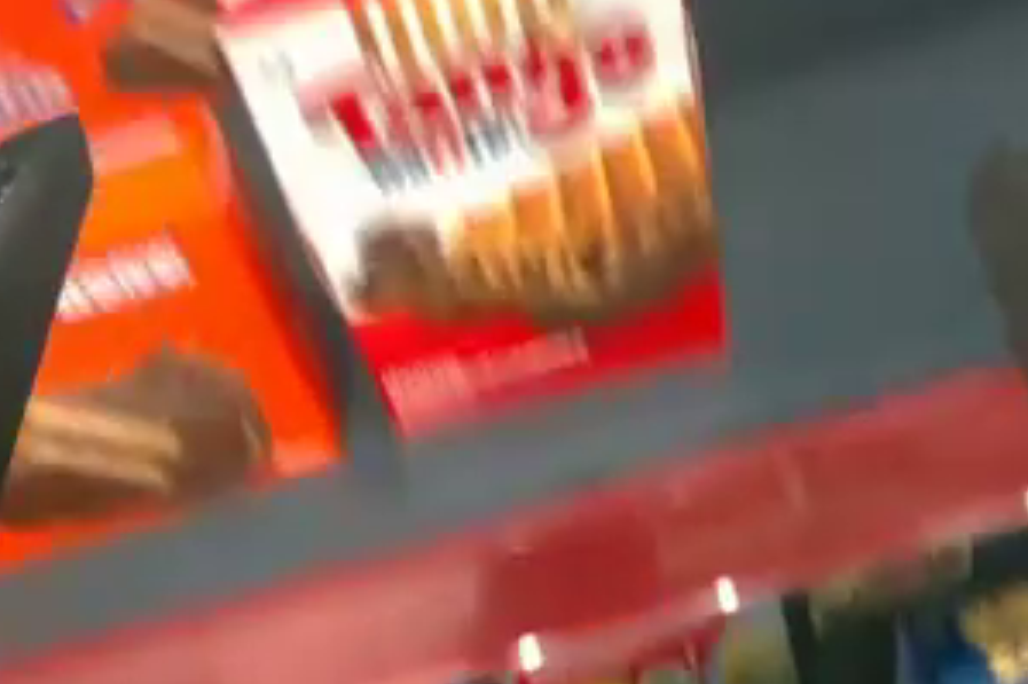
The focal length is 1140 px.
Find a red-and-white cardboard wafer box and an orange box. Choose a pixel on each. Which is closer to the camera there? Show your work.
Red-and-white cardboard wafer box: pixel (455, 25), depth ≈ 22.2 cm
Orange box: pixel (180, 410), depth ≈ 27.1 cm
Compare the depths: 22.2 < 27.1
Closer: red-and-white cardboard wafer box
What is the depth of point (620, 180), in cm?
25.4
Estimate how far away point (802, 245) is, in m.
0.316
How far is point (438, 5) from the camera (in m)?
0.219
